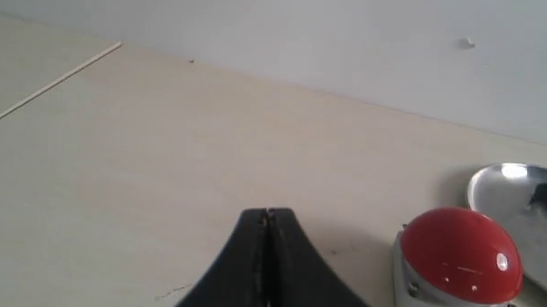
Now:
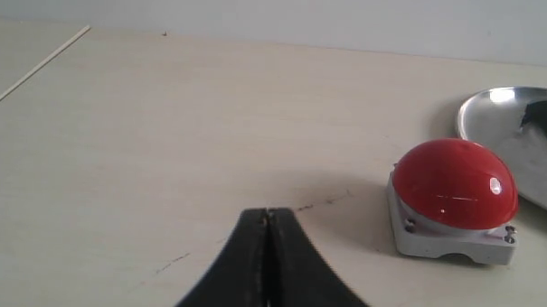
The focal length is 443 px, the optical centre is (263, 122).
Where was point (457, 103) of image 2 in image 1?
[469, 172]
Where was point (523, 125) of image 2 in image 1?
[531, 203]
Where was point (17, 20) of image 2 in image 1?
[53, 29]
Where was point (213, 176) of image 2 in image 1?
[222, 209]
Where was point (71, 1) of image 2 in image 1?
[108, 19]
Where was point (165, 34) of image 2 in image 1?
[192, 61]
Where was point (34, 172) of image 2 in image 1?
[50, 180]
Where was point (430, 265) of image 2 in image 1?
out of view
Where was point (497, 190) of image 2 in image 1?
[503, 267]
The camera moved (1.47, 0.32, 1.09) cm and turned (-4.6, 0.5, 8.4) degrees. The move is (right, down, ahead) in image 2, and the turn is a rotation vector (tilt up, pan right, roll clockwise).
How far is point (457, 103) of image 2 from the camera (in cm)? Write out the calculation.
Match in image 1: (469, 172)
Lens distortion: small
Without the rotation = (469, 172) rotated by (4.6, -0.5, -8.4) degrees = (466, 106)
Parallax in x = 466 − 457 = 9 px, too small to triangulate
Depth ≈ 55.8 cm
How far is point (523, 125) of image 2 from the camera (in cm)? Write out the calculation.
Match in image 1: (531, 203)
Lens distortion: small
Without the rotation = (531, 203) rotated by (4.6, -0.5, -8.4) degrees = (530, 127)
Parallax in x = 530 − 523 = 7 px, too small to triangulate
Depth ≈ 51.8 cm
